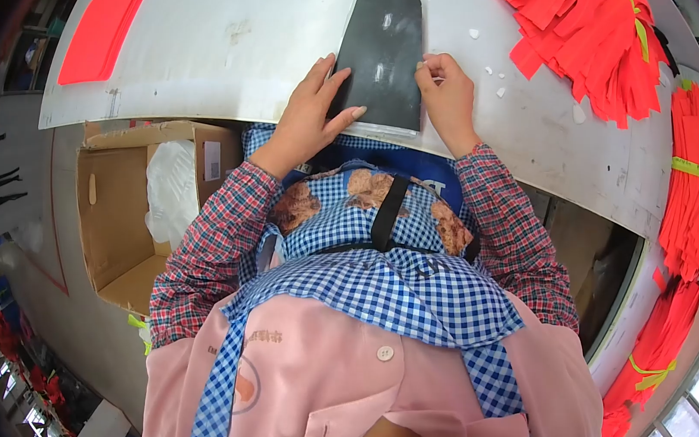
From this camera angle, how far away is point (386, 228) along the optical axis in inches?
12.24

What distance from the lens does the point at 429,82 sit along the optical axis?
0.987 ft

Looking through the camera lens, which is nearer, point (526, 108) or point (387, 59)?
point (387, 59)

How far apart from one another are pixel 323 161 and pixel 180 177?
1.320ft

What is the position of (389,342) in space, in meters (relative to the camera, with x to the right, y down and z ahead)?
(0.028, 0.087, 0.172)

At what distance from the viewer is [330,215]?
0.349 m

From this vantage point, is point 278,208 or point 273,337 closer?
point 273,337

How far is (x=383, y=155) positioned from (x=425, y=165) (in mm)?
94

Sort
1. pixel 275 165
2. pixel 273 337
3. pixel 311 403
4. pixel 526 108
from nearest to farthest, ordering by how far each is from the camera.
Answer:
pixel 311 403, pixel 273 337, pixel 275 165, pixel 526 108

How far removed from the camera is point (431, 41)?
0.359 meters

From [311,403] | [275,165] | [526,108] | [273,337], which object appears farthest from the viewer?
[526,108]

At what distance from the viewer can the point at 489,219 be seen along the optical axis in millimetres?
306

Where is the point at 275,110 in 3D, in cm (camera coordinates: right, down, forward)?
(-12.1, -17.6, 39.6)

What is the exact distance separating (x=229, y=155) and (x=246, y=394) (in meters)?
0.406

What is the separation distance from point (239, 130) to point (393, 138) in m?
0.286

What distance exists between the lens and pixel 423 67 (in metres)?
0.310

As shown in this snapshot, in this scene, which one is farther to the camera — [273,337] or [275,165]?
[275,165]

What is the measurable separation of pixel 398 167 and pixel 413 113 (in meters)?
0.138

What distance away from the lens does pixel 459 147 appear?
307mm

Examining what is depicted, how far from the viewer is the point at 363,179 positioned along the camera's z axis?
0.423 m

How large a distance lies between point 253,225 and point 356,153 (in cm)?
29.0

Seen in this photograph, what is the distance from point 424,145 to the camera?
407 mm

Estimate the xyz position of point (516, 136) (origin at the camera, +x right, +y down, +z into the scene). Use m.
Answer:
(0.297, -0.152, 0.391)
